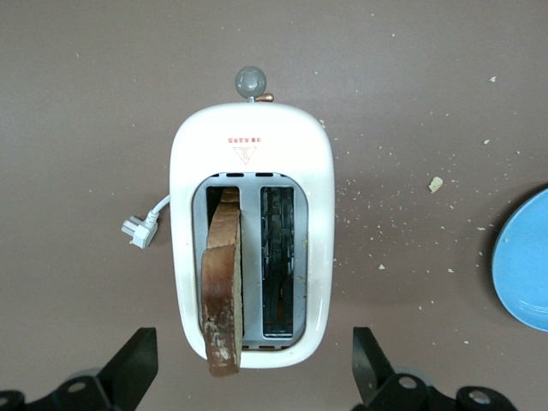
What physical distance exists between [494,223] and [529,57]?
0.634 ft

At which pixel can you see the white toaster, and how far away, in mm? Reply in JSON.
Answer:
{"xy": [250, 171], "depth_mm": 247}

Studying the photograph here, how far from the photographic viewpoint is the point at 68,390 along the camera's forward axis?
101 millimetres

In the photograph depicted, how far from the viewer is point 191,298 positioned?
0.269 m

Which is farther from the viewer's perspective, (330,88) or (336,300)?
(336,300)

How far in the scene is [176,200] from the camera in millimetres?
253

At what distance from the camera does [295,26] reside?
1.215 feet

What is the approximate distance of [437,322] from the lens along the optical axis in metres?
0.445

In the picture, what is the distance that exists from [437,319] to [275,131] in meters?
0.363

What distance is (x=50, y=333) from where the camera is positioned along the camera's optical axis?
0.471 m

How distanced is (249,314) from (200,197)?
0.347 ft

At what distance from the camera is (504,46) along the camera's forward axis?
0.367 meters

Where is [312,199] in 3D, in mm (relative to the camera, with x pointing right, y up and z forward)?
(26, 7, 249)

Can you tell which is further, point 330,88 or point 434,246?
point 434,246

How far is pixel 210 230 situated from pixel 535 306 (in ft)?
1.461

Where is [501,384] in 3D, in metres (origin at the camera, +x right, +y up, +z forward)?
(0.316, -0.248, 0.464)

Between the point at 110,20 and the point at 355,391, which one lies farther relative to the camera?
the point at 355,391

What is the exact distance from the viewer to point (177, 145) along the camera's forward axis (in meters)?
0.245
